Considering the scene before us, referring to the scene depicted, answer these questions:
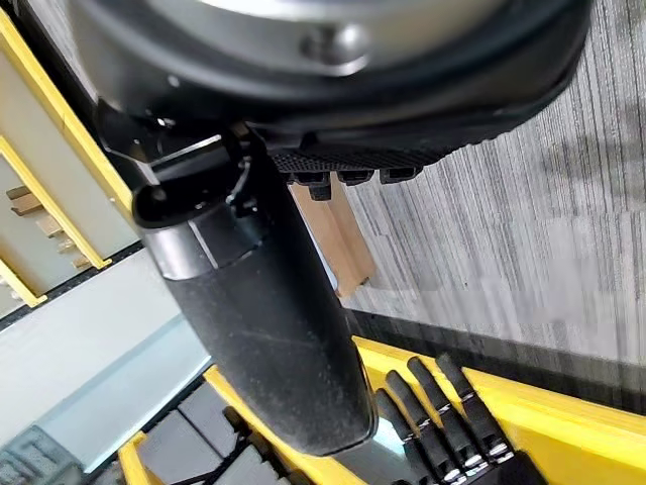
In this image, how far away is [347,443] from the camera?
86mm

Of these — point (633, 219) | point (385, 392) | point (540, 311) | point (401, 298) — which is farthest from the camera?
point (401, 298)

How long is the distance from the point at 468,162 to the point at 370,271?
496mm

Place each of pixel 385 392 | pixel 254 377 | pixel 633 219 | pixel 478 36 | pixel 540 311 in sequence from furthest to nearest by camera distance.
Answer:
pixel 540 311 > pixel 633 219 > pixel 385 392 > pixel 254 377 > pixel 478 36

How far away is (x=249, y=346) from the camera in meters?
0.065

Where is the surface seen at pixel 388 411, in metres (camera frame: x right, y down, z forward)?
(0.058, 0.141, 0.275)

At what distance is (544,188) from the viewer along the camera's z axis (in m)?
0.598

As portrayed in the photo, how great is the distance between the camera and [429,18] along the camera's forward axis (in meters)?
0.041

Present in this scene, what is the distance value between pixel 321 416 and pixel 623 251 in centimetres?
74.9

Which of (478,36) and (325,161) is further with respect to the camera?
(325,161)

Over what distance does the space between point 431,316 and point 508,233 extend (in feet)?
1.377

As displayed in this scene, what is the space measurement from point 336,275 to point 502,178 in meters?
0.527

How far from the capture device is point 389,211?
2.936 feet

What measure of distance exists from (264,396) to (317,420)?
17mm

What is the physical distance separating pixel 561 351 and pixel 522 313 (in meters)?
0.132

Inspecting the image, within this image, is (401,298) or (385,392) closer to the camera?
(385,392)

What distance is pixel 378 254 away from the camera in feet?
3.376

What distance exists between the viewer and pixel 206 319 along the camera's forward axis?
6.1 centimetres

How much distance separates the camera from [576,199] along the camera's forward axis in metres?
0.572

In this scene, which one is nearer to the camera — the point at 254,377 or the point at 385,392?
the point at 254,377

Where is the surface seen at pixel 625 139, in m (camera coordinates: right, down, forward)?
(0.481, -0.183, 0.481)

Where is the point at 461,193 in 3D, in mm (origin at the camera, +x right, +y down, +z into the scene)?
(327, -144, 721)

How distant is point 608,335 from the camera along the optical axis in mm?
683
